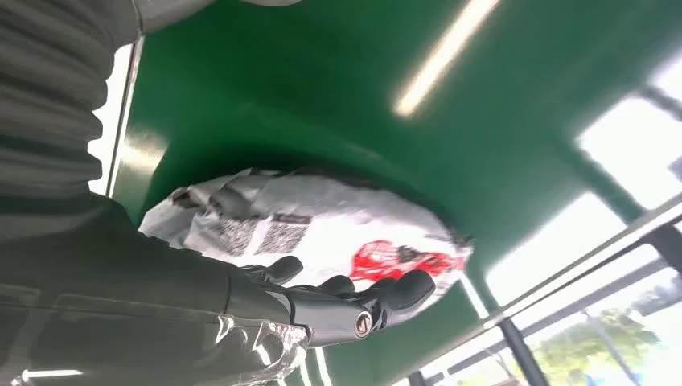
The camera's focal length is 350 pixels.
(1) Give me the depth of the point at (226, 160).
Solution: 0.248 m
